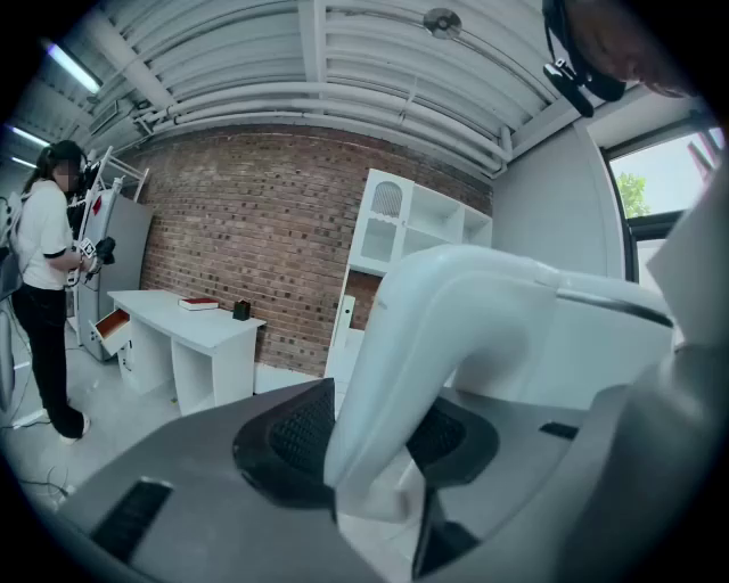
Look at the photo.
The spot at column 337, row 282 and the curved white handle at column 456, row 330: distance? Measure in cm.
I'd say 129.5 cm.

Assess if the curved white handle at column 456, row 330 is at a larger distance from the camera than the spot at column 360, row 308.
no

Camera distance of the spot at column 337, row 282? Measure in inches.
52.1 in, roughly.

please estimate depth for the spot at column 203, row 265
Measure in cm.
The camera is 117.1 cm from the spot at column 203, row 265.

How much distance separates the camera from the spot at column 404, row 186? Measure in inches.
I'd estimate 39.8 in.

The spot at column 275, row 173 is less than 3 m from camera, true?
yes

